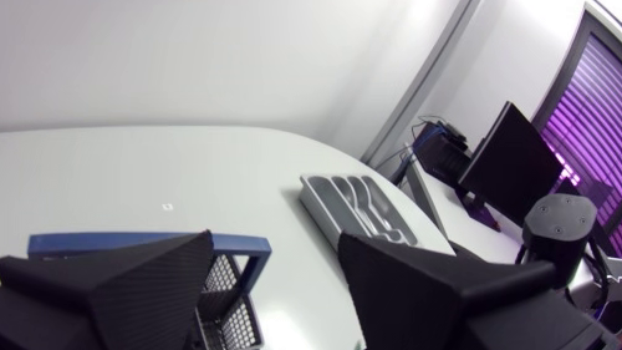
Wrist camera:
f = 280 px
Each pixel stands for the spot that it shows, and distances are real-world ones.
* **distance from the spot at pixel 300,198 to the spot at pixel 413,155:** 38.2 inches
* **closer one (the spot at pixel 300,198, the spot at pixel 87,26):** The spot at pixel 87,26
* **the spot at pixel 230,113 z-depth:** 30.8 inches
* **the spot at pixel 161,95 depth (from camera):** 23.3 inches
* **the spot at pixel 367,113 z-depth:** 49.8 inches
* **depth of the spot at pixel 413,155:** 56.7 inches
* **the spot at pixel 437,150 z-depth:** 51.7 inches
